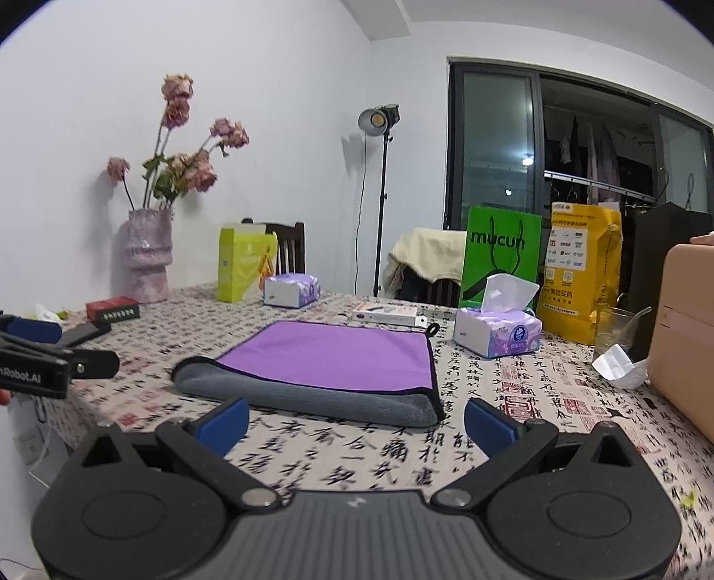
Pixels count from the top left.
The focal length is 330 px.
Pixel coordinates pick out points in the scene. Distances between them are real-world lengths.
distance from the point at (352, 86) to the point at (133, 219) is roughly 181 cm
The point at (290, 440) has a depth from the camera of 27 cm.
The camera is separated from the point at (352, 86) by 181 cm.
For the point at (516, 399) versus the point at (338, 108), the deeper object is the point at (338, 108).
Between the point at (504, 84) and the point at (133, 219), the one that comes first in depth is the point at (133, 219).
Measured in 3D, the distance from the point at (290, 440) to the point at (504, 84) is 260 cm.
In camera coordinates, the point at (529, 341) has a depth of 53 cm.
